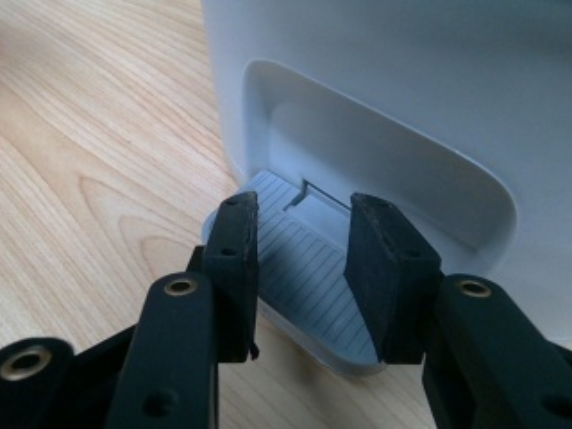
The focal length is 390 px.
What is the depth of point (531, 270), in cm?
8.9
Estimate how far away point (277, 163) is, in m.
0.112
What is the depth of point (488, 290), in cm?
6.9
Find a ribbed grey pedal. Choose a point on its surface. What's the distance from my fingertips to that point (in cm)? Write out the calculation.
Where the fingertips would meet: pixel (303, 236), depth ≈ 11.2 cm
Ribbed grey pedal: pixel (308, 306), depth ≈ 9.3 cm
Ahead = object depth - fingertip depth = 9.3 - 11.2 = -1.9 cm
Right of the fingertips ≈ 0.0 cm
Down from the fingertips ≈ 1.5 cm
Distance = √(ahead² + right² + down²) = √((-1.9)² + 0.0² + 1.5²) = 2.4 cm
